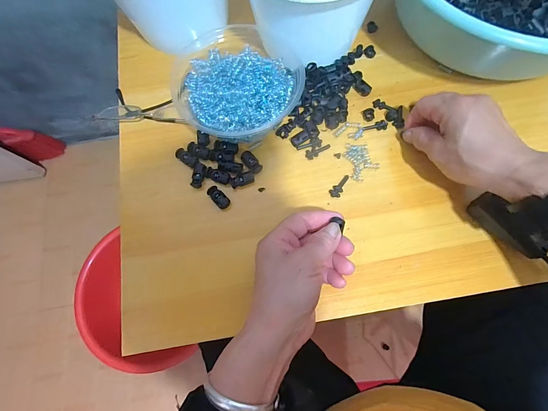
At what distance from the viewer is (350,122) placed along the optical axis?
34.6 centimetres

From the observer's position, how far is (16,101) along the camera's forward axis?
78.0cm

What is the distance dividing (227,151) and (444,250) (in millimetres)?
255

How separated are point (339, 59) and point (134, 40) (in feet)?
0.951

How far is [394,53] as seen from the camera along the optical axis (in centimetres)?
37.6

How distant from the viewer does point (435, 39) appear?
354mm

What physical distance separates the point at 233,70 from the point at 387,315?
0.689 m

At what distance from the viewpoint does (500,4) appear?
11.38 inches

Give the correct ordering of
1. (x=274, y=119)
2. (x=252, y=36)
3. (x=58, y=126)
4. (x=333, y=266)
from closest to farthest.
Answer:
(x=333, y=266)
(x=274, y=119)
(x=252, y=36)
(x=58, y=126)

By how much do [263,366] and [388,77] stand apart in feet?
1.149

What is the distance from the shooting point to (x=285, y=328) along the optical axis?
0.694 feet

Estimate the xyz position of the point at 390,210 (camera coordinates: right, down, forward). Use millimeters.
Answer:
(124, 6, 313)

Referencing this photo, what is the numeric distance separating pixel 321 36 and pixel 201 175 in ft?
0.672

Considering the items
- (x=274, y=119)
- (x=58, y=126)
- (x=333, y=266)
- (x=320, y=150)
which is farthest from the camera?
(x=58, y=126)

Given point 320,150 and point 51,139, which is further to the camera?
point 51,139

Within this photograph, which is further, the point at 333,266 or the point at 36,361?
the point at 36,361

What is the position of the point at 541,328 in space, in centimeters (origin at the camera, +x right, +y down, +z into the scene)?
(29.6, 13.7, 32.6)

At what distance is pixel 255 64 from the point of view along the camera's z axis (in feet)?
1.089

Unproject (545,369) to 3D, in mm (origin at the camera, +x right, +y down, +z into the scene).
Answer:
(291, 176, 315)

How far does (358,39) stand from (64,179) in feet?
3.190

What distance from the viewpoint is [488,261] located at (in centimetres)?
29.6

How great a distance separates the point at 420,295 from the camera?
288mm

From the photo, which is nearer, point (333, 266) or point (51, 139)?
point (333, 266)
